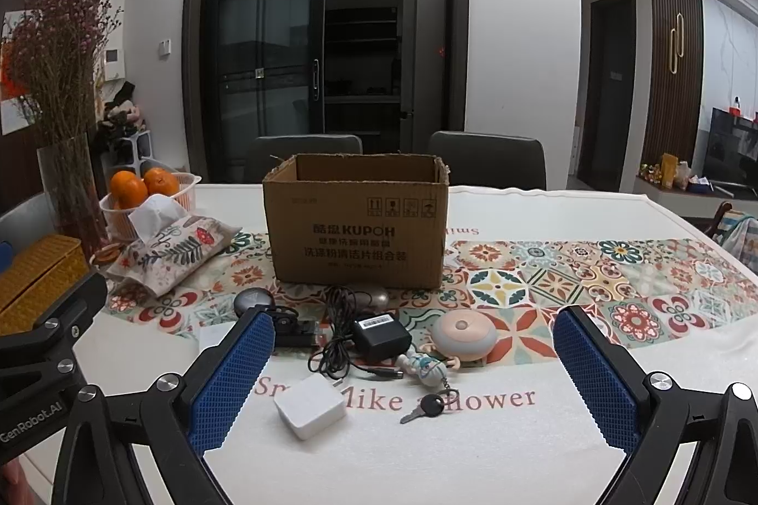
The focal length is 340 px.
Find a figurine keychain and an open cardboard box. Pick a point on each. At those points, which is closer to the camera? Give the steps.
Figurine keychain: at (424, 367), depth ≈ 29.2 cm
Open cardboard box: at (355, 227), depth ≈ 40.2 cm
Compare the depths: 29.2 < 40.2
Answer: figurine keychain
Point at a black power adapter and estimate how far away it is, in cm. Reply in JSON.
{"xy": [380, 337], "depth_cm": 32.1}
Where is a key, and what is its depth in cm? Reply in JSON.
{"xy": [427, 409], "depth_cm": 26.6}
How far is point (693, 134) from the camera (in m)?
2.238
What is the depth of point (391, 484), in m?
0.199
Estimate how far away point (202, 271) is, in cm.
45.4
